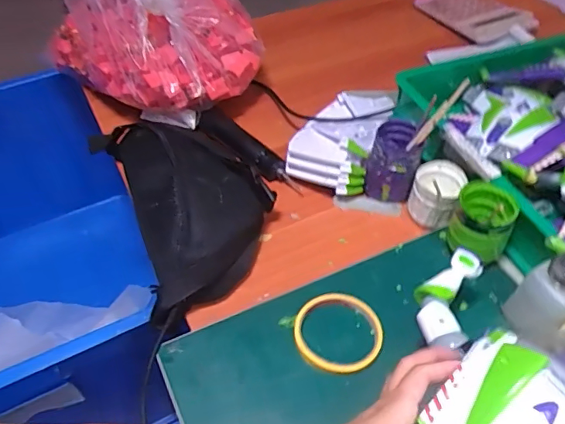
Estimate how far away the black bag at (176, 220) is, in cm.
62.2
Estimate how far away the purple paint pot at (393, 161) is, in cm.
64.4
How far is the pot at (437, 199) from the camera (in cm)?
62.9
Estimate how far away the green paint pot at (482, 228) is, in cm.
56.8
